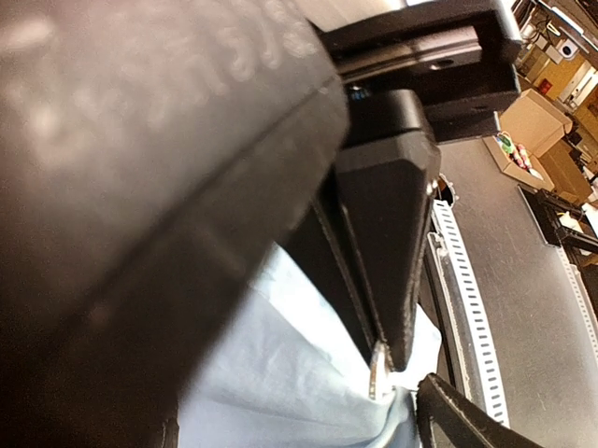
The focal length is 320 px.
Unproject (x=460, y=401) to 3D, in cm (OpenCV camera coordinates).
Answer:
(4.5, 4.7, 6.8)

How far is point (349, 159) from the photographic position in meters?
0.069

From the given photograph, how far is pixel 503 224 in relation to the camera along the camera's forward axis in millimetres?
483

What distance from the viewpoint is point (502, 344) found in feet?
1.071

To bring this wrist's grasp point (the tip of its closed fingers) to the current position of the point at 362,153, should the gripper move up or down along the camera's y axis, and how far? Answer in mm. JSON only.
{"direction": "up", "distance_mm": 70}

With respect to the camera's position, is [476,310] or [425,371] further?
[476,310]

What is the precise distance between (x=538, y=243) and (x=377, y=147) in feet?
2.096

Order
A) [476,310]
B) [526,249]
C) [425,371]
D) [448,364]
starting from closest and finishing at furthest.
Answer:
1. [425,371]
2. [448,364]
3. [476,310]
4. [526,249]

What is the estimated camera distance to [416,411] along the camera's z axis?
89mm

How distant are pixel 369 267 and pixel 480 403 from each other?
1.065 feet

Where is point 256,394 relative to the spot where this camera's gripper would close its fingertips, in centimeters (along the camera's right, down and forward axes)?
(-2.7, 6.9, 11.8)

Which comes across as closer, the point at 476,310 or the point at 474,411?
the point at 474,411

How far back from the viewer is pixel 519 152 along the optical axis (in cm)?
66.6

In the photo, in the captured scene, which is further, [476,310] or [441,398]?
[476,310]

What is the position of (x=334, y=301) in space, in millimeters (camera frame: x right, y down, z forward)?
(13, 23, 93)

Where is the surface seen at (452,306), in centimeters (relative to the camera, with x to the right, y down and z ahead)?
(19.2, 9.7, 33.9)

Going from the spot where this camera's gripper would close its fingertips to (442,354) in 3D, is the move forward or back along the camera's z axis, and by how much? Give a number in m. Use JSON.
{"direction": "forward", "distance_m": 0.206}

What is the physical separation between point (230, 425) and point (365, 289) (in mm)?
178

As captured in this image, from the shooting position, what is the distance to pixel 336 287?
9.0 cm

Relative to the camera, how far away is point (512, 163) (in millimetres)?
597

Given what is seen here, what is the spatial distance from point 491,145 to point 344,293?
0.748 m

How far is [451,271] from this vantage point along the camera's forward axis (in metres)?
0.372

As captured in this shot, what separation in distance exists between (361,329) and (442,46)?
0.082m

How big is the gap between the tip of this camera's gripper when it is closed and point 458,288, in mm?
337

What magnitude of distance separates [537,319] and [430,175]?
489 millimetres

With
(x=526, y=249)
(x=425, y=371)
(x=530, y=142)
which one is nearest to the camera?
(x=425, y=371)

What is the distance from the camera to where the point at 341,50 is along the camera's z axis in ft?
0.218
